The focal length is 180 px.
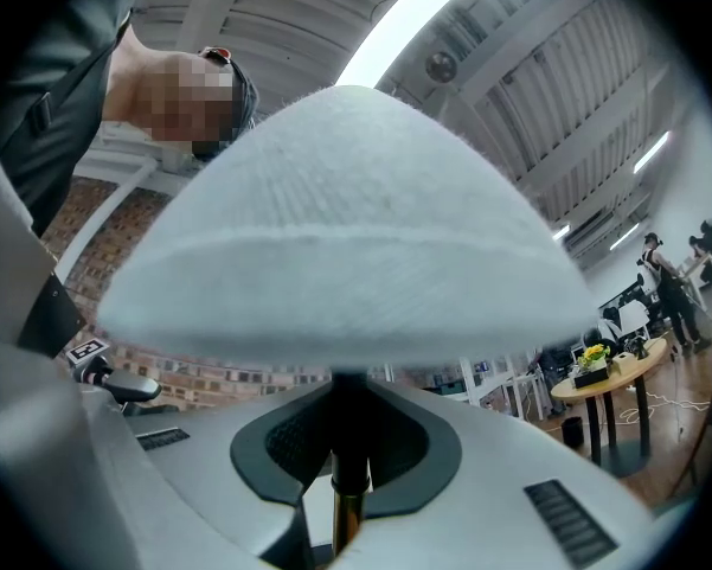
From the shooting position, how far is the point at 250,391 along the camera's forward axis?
772mm

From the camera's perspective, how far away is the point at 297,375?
0.96 m

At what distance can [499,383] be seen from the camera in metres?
0.96

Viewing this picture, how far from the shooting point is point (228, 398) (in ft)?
2.26

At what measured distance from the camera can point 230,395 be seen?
0.71 meters

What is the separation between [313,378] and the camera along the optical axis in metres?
1.00
